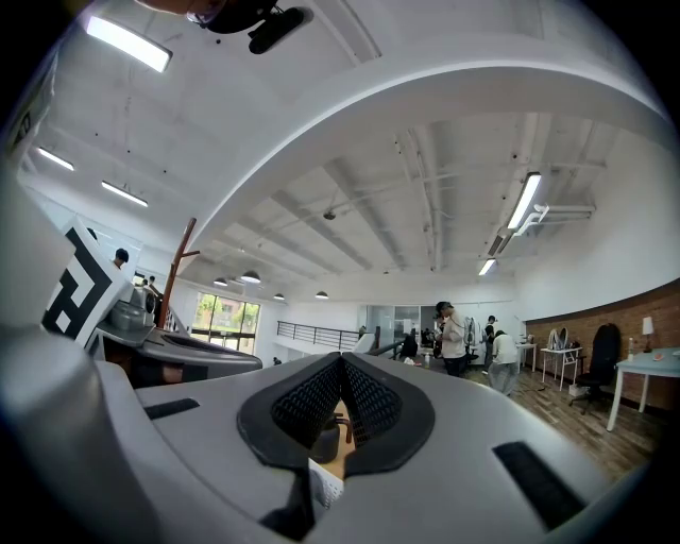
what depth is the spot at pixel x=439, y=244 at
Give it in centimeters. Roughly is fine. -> Around 356 cm.
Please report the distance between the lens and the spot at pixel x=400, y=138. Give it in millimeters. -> Around 1631 mm.
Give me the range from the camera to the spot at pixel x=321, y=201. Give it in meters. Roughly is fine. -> Around 2.99 m.
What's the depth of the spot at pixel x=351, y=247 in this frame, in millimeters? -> Around 4831 mm.
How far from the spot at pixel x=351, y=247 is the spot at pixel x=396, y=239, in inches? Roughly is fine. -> Around 55 in.
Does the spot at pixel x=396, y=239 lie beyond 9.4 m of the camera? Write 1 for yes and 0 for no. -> 0
